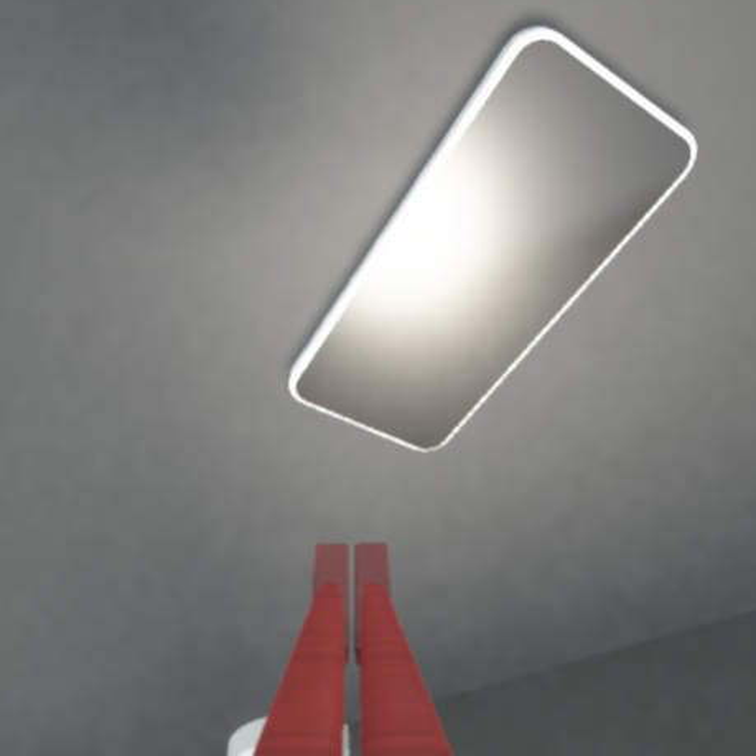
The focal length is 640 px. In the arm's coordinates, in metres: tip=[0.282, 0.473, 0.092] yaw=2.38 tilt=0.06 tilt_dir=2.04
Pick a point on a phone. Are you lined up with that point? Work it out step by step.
Phone: at (491, 241)
Going straight down, the gripper lands at: (334, 293)
Gap right in the image ≈ 0.056 m
Gap up in the image ≈ 0.024 m
Image right, in the arm's axes = (cos(yaw), sin(yaw)) = (cos(2.38), sin(2.38)) = (-0.724, 0.690)
Image up, in the arm's axes = (-sin(yaw), cos(yaw)) = (-0.690, -0.724)
Move = gap right × image right + gap up × image up = 0.056 × (-0.724, 0.690) + 0.024 × (-0.690, -0.724) = (-0.057, 0.021) m
Target = tip + move = (0.282, 0.473) + (-0.057, 0.021) = (0.225, 0.494) m
Length of the move = √((-0.057)² + 0.021²) = 0.061 m
Lined up (within 0.02 m)? 0.061 ≥ 0.02, so no
